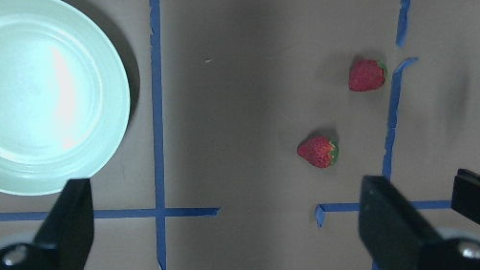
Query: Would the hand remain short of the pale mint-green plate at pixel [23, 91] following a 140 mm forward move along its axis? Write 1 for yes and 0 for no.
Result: 1
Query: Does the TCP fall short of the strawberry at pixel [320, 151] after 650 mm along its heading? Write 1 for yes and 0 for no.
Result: 0
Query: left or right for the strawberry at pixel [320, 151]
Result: Right.
